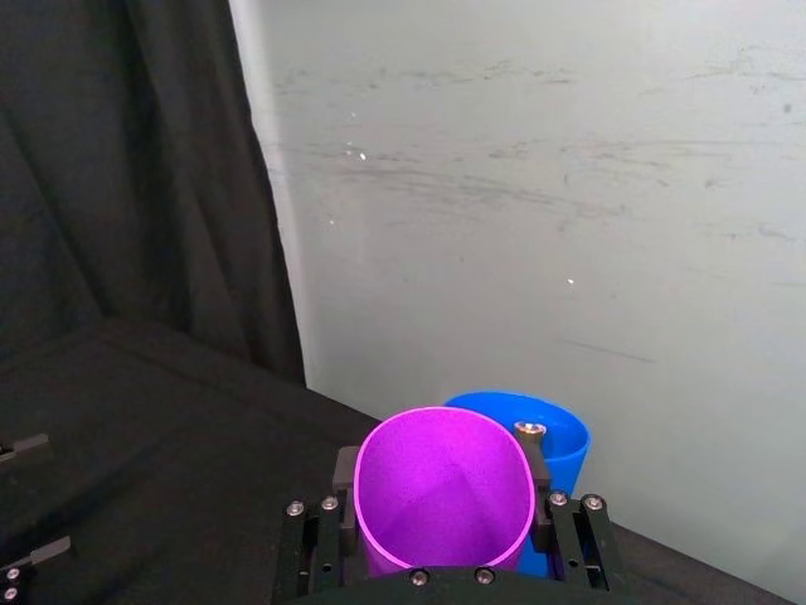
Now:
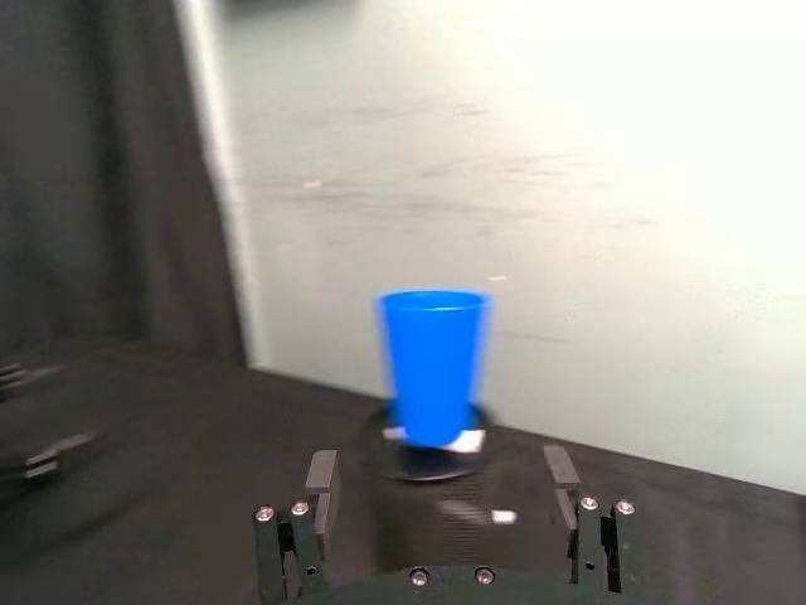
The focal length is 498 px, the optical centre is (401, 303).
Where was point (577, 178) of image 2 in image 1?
[690, 172]
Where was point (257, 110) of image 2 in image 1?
[301, 68]
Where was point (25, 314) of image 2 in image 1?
[64, 301]
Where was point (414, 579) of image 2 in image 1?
on the gripper
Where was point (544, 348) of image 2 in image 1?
[624, 365]
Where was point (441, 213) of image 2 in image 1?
[511, 201]
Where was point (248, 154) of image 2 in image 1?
[293, 119]
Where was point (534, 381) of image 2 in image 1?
[608, 398]
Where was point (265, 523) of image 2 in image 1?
on the gripper
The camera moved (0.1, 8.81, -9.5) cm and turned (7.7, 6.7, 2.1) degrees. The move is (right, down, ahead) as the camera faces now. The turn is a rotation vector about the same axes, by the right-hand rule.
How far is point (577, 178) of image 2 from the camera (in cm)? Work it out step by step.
Match in image 1: (690, 172)
Lens distortion: small
Without the rotation = (690, 172) rotated by (-7.7, -6.7, -2.1) degrees = (607, 238)
Shift in y = 238 - 178 = 60 px
Pixels from centre = 238 - 303 = -65 px
Depth = (focal length * move down - pixels from centre * move ahead) / shift = (498 * 8.81 - (-65) * (-9.5)) / 60 = (4387.38 - 617.5) / 60 = 3769.88 / 60 = 62.8 cm
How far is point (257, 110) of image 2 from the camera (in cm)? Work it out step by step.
Match in image 1: (301, 68)
Lens distortion: small
Without the rotation = (301, 68) rotated by (-7.7, -6.7, -2.1) degrees = (238, 144)
Shift in y = 144 - 110 = 34 px
Pixels from centre = 144 - 303 = -159 px
Depth = (focal length * move down - pixels from centre * move ahead) / shift = (498 * 8.81 - (-159) * (-9.5)) / 34 = (4387.38 - 1510.5) / 34 = 2876.88 / 34 = 84.6 cm
